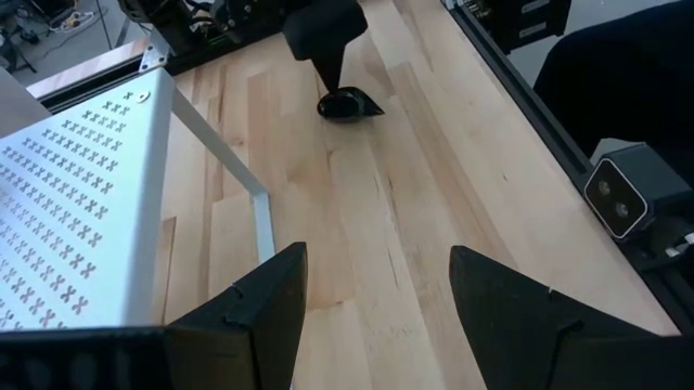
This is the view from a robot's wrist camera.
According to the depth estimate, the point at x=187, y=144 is 43.9 cm from the camera.
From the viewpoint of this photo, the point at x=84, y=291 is 14.6 cm away.
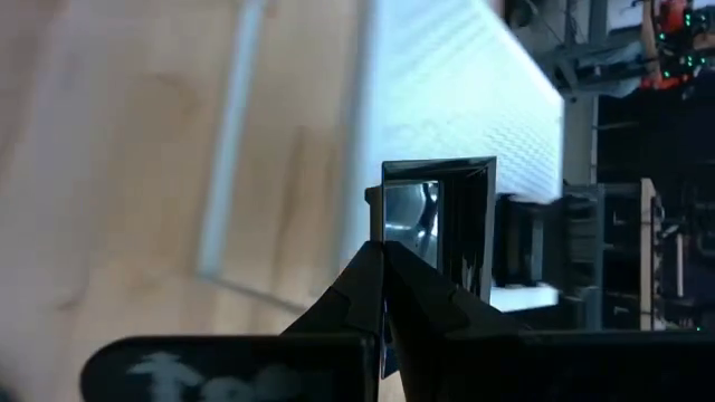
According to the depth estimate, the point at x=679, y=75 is 291.7 cm from the camera.
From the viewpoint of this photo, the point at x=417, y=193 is 13.9 cm away.
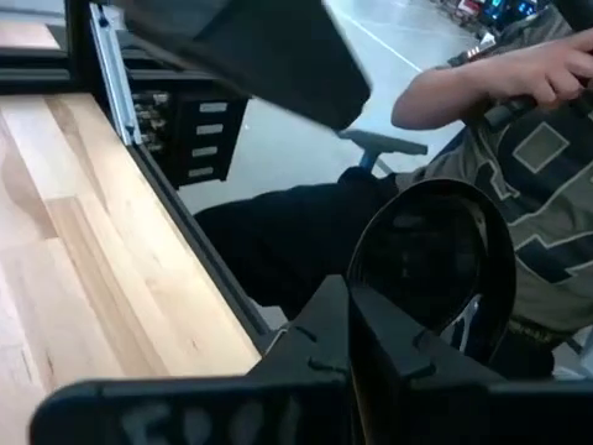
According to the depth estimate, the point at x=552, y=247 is 56.6 cm from the camera.
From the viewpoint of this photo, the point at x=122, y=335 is 30.4 cm away.
